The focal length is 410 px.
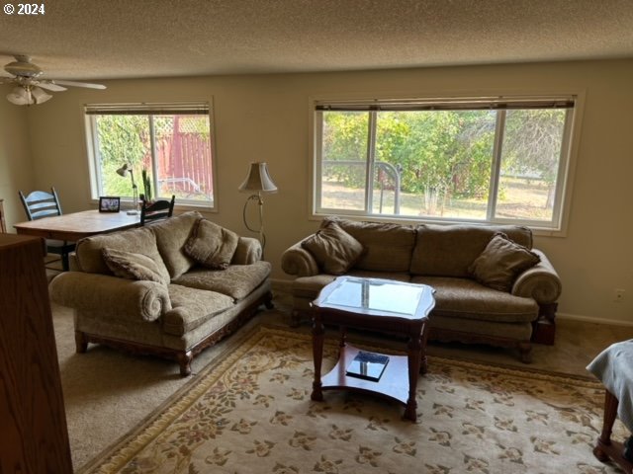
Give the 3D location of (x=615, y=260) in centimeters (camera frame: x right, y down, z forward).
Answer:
(263, 20, 360)

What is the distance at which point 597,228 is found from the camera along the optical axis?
142 inches

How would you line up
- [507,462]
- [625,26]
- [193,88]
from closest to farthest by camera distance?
1. [507,462]
2. [625,26]
3. [193,88]

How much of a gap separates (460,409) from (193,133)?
392 cm

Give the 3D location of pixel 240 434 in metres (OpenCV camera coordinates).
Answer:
(-0.40, 1.04, 2.16)

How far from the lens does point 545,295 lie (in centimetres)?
299

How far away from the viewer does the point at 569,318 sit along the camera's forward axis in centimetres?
378

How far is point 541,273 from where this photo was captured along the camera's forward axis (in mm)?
3012

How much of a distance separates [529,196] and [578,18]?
72.8 inches

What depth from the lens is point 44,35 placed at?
268 centimetres

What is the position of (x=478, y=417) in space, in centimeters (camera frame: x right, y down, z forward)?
(92, 102, 233)

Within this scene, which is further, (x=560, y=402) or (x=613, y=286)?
(x=613, y=286)

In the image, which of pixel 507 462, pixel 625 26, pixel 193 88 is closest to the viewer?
pixel 507 462

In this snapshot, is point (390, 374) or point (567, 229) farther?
point (567, 229)

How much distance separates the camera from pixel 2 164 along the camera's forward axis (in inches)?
199

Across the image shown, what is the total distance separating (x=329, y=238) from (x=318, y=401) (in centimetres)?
159

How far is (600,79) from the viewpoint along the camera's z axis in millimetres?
3393

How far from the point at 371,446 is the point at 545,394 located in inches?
49.1

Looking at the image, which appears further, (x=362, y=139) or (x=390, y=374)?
(x=362, y=139)

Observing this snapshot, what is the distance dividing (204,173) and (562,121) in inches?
145

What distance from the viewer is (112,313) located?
2635 mm

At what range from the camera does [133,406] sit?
7.84 feet

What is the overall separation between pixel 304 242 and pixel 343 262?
40 cm
